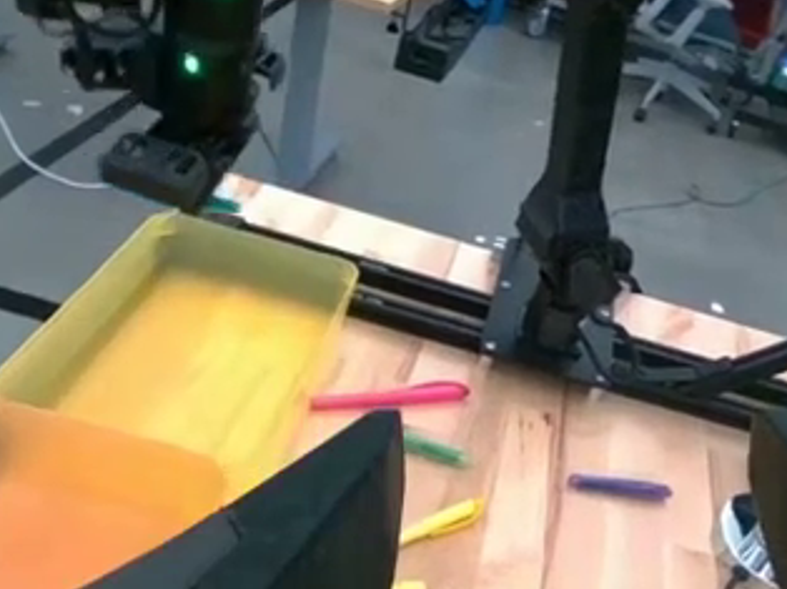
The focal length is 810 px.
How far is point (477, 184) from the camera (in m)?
2.93
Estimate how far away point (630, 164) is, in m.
3.44
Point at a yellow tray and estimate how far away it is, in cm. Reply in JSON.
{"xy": [184, 349], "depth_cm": 67.3}
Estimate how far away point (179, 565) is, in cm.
6.4
